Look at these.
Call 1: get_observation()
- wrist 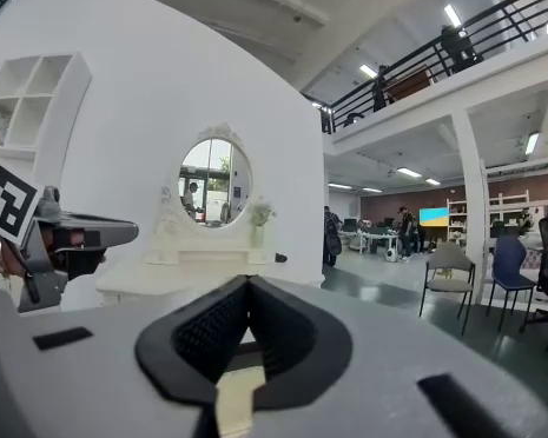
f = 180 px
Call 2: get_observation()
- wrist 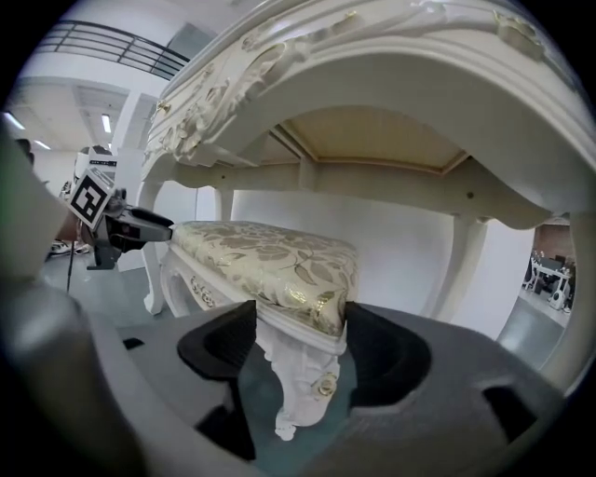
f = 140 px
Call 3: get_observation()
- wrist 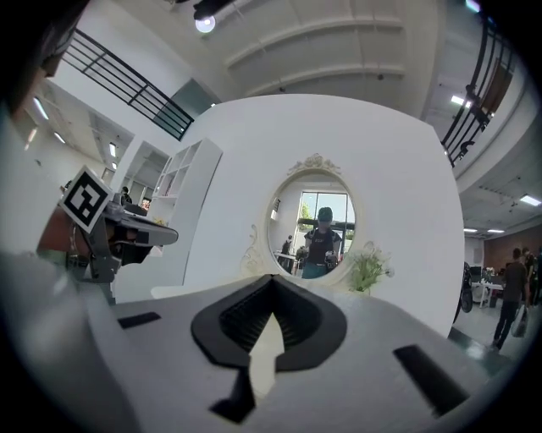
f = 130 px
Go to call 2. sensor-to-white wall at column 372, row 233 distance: 42 cm.
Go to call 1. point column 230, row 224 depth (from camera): 107 cm.
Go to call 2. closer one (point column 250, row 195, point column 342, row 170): Point column 342, row 170.
